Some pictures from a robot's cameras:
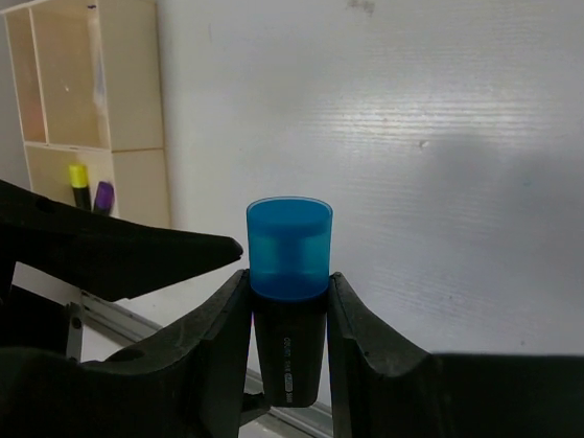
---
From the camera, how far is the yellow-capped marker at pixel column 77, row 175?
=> Depth: 24.5 in.
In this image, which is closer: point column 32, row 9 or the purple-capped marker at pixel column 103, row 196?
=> I'd say point column 32, row 9.
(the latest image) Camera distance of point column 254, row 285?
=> The depth is 5.2 in.
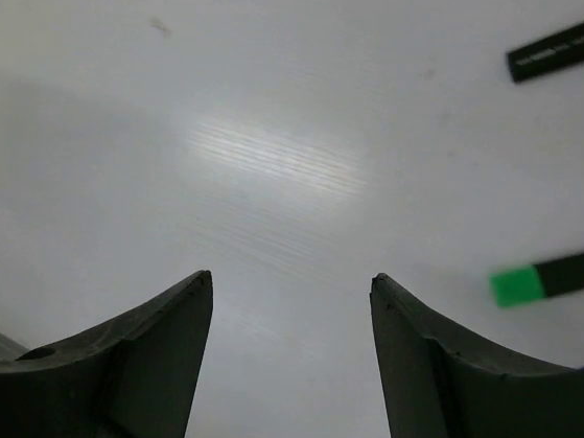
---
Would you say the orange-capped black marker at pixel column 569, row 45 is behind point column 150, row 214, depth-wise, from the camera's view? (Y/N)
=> N.
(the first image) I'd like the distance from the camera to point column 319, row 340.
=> Close to 3.3 in.
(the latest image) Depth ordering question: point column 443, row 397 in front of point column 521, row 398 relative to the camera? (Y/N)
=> N.
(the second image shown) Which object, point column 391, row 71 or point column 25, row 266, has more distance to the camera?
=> Point column 25, row 266 is more distant.
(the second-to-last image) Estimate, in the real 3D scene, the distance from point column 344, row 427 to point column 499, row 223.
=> About 11.9 in.
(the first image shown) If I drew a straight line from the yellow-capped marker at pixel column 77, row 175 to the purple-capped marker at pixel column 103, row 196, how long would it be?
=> Approximately 2.8 in.
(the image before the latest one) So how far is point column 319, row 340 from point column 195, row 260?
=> I get 4.6 in.
